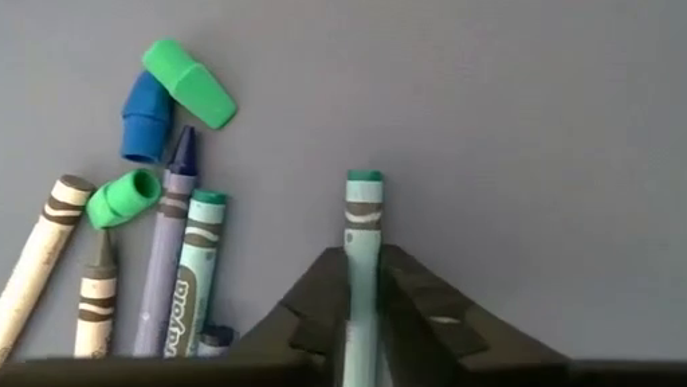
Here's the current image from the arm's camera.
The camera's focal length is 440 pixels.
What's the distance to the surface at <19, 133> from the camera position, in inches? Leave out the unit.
4.6
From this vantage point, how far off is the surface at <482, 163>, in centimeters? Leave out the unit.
10.3
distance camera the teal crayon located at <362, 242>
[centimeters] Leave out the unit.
10.1
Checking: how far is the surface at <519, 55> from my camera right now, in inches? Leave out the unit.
4.0
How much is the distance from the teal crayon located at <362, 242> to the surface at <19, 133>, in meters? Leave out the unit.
0.101
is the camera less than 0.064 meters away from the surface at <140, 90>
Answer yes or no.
No.
